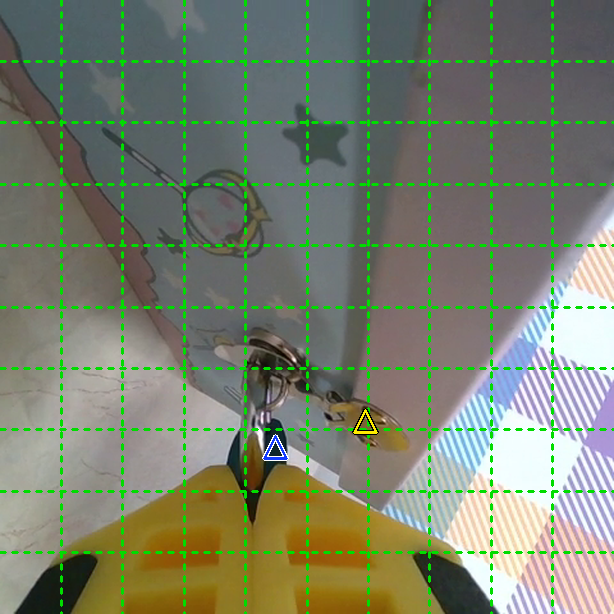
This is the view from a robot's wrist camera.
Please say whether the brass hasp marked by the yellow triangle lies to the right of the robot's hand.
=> yes
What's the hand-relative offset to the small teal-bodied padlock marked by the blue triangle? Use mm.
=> right: 4 mm, up: 8 mm, forward: 5 mm
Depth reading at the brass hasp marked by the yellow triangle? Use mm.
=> roughly 100 mm
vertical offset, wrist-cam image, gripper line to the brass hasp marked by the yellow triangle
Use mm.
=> up: 9 mm
